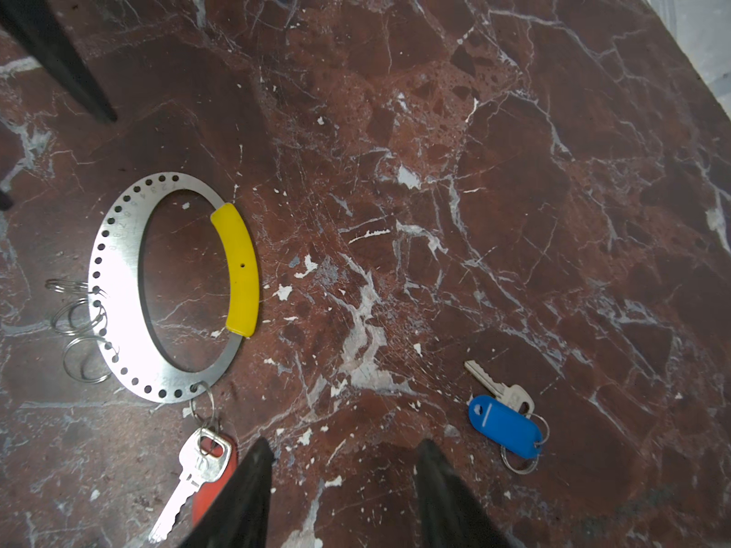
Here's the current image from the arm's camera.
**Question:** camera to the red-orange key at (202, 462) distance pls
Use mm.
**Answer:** approx. 159 mm

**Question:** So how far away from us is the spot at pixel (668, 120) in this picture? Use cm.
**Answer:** approx. 33.0 cm

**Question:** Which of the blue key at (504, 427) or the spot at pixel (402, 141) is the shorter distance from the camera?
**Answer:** the blue key at (504, 427)

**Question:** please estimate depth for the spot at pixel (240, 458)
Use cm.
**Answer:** approx. 16.6 cm

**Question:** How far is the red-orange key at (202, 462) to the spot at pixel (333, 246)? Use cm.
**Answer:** approx. 14.0 cm

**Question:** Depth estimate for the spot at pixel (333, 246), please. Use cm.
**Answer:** approx. 21.1 cm

